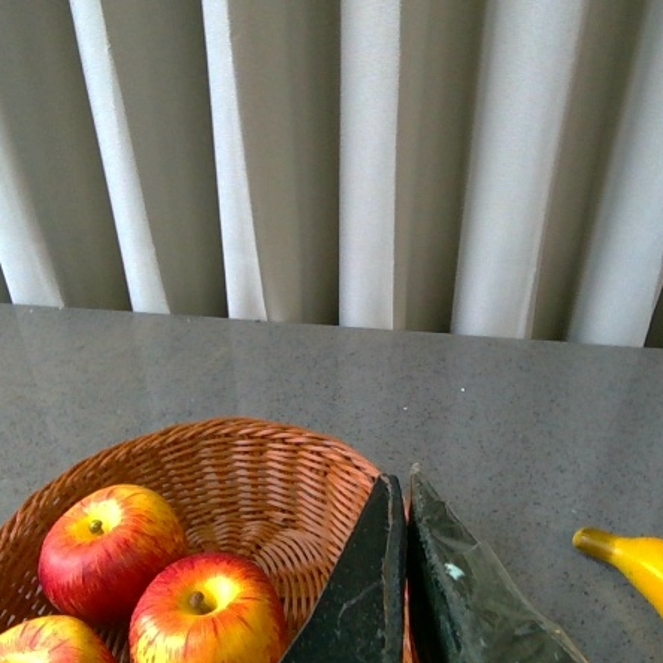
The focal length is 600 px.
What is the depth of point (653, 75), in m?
0.511
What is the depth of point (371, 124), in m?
0.538
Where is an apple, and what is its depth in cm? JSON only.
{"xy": [206, 627], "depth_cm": 25.6}
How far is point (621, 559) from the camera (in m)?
0.376
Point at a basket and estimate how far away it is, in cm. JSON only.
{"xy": [274, 493], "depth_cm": 40.3}
